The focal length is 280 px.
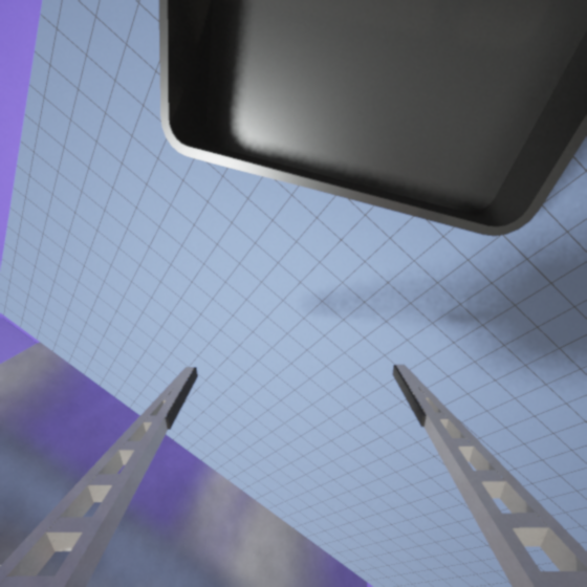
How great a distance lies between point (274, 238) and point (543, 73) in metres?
0.140

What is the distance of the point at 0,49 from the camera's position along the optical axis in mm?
1113

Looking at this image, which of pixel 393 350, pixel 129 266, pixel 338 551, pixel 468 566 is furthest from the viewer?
pixel 338 551

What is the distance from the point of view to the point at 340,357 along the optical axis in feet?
0.664

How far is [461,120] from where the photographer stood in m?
0.125

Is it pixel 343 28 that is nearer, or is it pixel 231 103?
pixel 343 28

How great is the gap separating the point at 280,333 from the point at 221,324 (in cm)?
4.7

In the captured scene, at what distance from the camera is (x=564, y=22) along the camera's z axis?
105 mm

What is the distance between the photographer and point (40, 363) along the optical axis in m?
0.409

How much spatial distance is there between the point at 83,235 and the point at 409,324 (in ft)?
0.800

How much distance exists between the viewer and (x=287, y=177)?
122mm

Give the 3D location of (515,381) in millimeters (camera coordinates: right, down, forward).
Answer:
(141, 56, 177)

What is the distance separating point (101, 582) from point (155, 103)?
482mm

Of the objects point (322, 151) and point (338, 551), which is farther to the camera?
point (338, 551)

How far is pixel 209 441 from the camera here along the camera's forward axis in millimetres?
290

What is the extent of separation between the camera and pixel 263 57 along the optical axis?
13.3cm

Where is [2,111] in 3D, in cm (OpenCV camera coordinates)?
(-128.5, -80.3, 123.0)
